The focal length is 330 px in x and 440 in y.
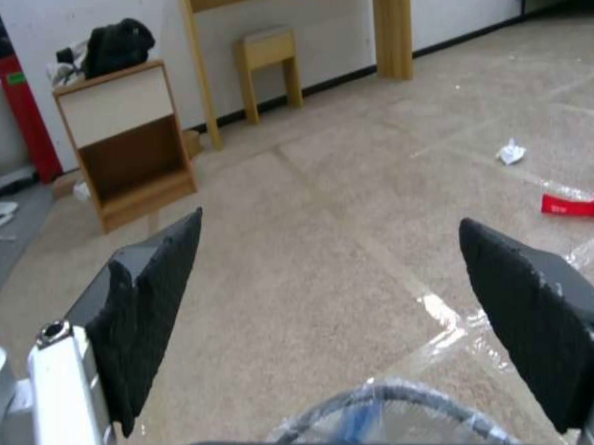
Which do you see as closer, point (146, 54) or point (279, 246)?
point (279, 246)

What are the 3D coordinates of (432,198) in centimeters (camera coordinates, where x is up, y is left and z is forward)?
(5.6, -42.9, 103.3)

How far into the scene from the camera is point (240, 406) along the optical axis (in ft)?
2.053

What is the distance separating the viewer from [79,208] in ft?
5.444

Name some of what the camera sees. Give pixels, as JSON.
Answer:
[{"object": "wooden cabinet", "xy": [125, 141]}]

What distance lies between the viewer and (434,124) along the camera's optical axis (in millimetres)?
1525

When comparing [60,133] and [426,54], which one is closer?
[60,133]

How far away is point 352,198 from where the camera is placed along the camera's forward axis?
1.147 metres

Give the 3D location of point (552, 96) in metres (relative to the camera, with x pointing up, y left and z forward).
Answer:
(0.430, -1.161, 1.472)

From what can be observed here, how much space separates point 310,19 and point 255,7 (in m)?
0.403

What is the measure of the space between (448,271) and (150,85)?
46.28 inches

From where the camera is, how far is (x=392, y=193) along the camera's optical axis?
1113 mm

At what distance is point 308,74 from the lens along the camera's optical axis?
96.90 inches

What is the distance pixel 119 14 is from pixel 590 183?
229.7cm

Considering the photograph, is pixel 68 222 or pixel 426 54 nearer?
pixel 68 222

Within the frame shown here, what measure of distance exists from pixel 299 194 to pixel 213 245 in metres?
0.356

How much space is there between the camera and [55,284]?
1.124m

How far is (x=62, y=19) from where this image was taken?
1883 mm
